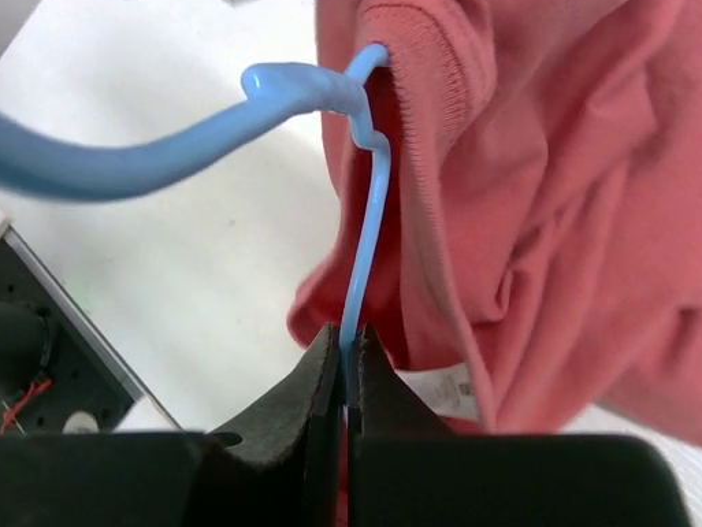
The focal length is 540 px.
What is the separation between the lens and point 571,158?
0.722ft

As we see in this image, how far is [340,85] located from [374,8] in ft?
0.11

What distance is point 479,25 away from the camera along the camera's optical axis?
117mm

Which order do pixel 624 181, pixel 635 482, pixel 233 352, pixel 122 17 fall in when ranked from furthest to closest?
1. pixel 122 17
2. pixel 233 352
3. pixel 624 181
4. pixel 635 482

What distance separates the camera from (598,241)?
8.41 inches

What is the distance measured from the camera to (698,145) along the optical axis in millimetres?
202

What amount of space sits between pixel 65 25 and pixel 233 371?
364 mm

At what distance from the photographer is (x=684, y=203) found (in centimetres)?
19.8

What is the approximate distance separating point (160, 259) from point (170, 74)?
0.15 m

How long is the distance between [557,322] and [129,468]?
8.36 inches

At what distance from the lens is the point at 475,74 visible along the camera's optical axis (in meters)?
0.12

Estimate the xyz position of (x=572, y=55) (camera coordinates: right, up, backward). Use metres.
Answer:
(0.090, 0.084, -0.215)

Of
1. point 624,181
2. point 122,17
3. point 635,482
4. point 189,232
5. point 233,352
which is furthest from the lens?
point 122,17

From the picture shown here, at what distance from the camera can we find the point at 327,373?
10.7 centimetres

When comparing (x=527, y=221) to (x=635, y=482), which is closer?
(x=635, y=482)

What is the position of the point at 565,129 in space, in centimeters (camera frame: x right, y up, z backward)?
(9.0, 5.6, -22.3)

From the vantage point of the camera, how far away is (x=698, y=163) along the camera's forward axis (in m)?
0.20

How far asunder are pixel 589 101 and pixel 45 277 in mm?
388

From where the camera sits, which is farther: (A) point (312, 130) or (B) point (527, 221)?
(A) point (312, 130)

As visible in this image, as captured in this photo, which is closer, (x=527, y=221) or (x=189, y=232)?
(x=527, y=221)

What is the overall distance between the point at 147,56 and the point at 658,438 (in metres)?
0.43

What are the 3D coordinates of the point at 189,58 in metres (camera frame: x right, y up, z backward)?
(-0.122, 0.155, -0.411)

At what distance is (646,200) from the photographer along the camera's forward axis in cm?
20.5
